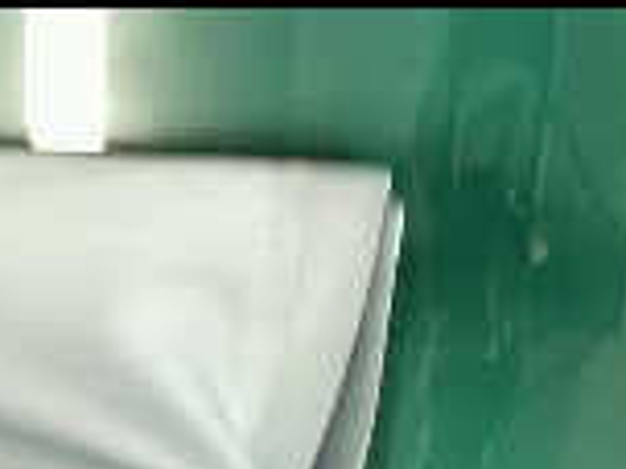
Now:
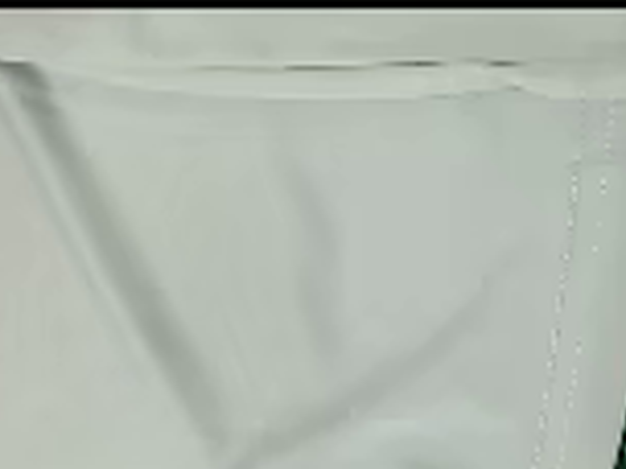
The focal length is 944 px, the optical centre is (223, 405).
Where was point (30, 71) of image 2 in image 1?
out of view
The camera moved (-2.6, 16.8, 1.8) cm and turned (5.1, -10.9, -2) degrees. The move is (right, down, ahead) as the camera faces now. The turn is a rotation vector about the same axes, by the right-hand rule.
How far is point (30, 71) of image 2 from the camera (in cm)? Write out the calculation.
Same point in image 1: out of view, so can't triangulate
Estimated depth ≈ 33.5 cm
